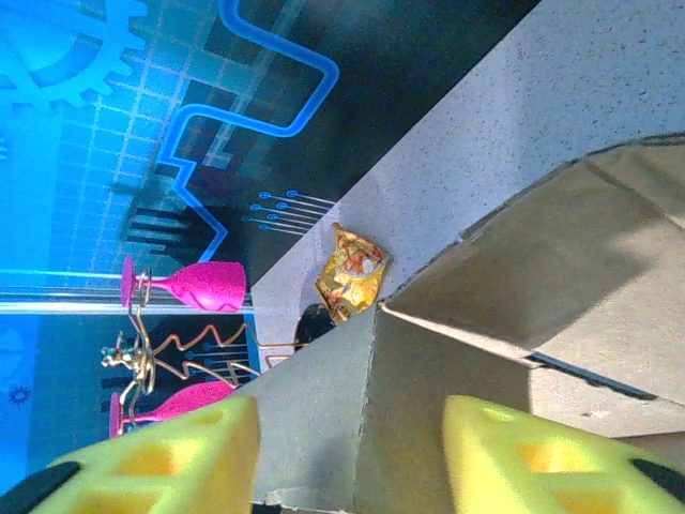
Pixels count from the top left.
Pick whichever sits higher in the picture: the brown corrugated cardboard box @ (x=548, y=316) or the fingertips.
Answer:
the brown corrugated cardboard box @ (x=548, y=316)
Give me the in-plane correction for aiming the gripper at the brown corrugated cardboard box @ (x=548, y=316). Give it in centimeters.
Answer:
4.9 to the right and 1.4 up
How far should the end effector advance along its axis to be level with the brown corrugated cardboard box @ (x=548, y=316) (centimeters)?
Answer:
1.9
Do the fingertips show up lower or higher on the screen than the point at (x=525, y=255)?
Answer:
lower
